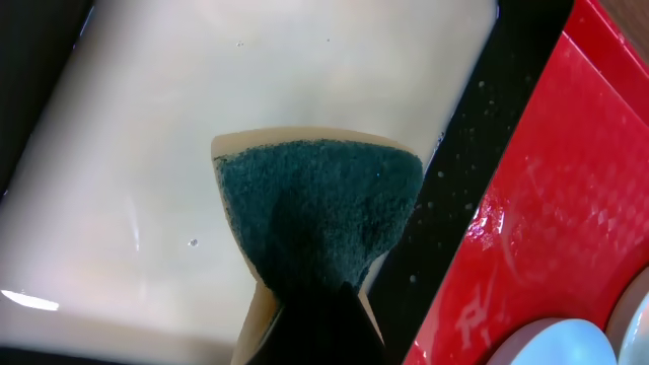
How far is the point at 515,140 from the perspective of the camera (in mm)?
216

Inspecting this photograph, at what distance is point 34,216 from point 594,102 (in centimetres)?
33.6

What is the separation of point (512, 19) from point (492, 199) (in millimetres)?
108

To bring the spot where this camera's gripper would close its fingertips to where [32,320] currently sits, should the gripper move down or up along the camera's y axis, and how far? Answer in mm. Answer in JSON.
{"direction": "down", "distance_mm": 22}

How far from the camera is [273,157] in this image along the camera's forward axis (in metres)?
0.08

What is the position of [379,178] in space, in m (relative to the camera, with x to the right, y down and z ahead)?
(0.015, -0.001, 0.089)

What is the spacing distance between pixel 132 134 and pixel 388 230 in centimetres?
10.9

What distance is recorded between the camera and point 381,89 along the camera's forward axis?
0.559 feet

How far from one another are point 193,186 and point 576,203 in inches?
10.83

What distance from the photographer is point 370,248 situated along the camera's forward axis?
0.295ft

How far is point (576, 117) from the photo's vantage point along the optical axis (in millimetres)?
233

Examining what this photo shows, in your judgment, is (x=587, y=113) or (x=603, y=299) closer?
(x=587, y=113)

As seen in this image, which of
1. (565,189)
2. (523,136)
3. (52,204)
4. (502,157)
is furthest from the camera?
(565,189)

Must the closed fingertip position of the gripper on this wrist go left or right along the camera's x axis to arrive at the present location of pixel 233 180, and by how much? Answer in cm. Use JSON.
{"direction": "left", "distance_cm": 2.2}

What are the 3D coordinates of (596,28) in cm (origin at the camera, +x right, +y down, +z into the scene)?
(17.4, -9.9, 20.9)

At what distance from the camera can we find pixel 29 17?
0.09m

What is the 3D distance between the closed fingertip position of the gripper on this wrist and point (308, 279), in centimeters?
1.6

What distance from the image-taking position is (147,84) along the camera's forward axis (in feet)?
0.43

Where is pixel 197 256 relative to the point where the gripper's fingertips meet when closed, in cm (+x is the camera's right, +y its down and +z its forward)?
(-5.8, 0.0, 5.7)

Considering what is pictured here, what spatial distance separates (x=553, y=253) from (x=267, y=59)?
254mm

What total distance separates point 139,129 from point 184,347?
104 mm

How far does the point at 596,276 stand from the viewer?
28.1cm

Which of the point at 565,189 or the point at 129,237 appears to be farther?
the point at 565,189

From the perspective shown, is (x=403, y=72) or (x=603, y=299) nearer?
(x=403, y=72)

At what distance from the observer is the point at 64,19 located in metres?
0.11

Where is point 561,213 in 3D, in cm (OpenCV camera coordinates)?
(17.9, 2.3, 24.8)

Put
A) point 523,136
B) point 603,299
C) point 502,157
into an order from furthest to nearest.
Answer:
1. point 603,299
2. point 523,136
3. point 502,157
